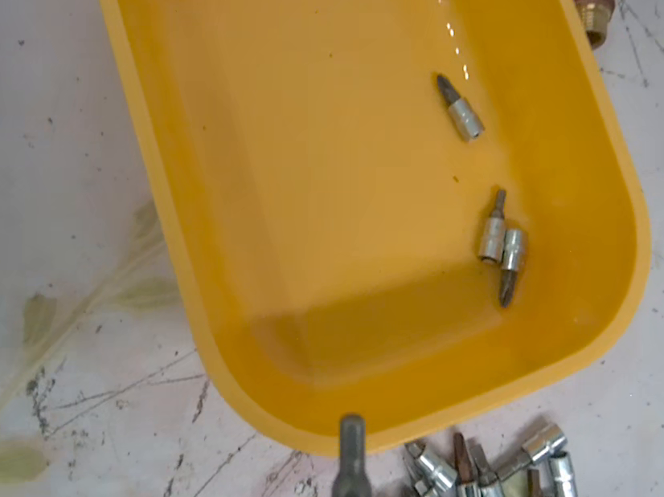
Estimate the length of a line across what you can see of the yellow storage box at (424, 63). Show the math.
Actual span: about 16.1 cm
Endpoints: (140, 145), (578, 19)
Apparent span = sqrt((578 - 140)^2 + (145 - 19)^2) = 456 px
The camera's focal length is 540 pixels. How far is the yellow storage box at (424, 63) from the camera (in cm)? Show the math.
Distance = focal length * actual span / apparent span = 540 * 16.1 / 456 = 19.1 cm
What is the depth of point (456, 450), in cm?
23.4
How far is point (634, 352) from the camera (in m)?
0.258
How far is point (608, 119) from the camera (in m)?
0.198
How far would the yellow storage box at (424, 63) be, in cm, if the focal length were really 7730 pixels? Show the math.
Distance = focal length * actual span / apparent span = 7730 * 16.1 / 456 = 272.9 cm
